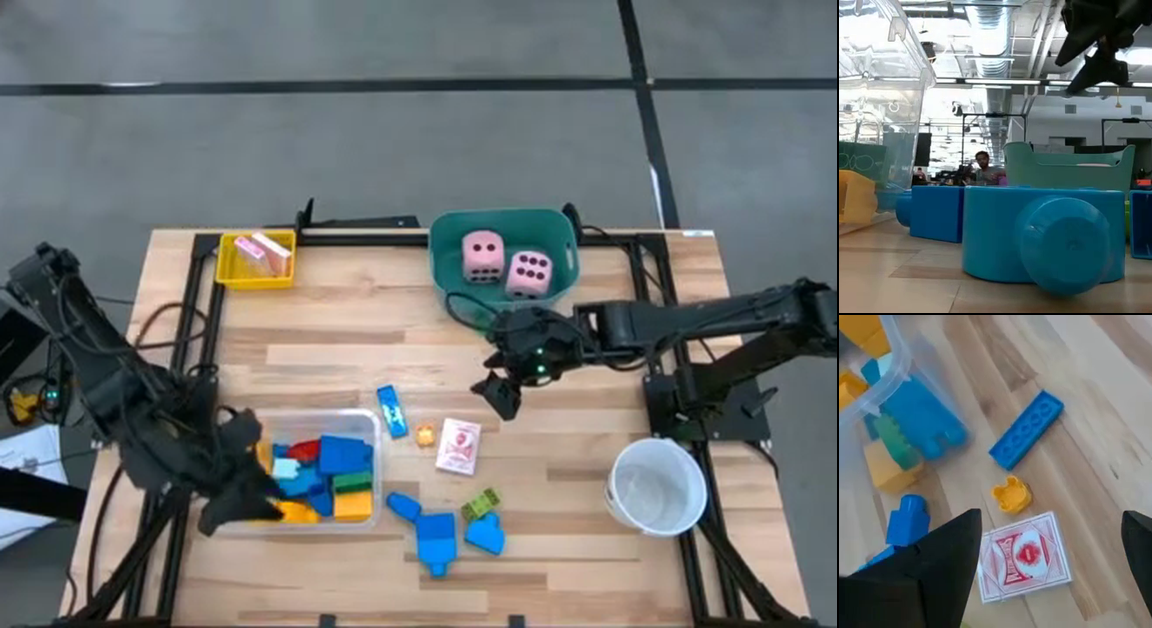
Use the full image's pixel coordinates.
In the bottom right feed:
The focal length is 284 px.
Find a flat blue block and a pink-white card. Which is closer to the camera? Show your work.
Flat blue block: pixel (1026, 428), depth ≈ 32.0 cm
Pink-white card: pixel (1025, 557), depth ≈ 26.9 cm
Depths: 26.9 < 32.0
Answer: pink-white card
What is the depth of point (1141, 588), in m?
0.092
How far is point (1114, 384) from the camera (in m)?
0.310
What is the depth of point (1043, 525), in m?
0.272
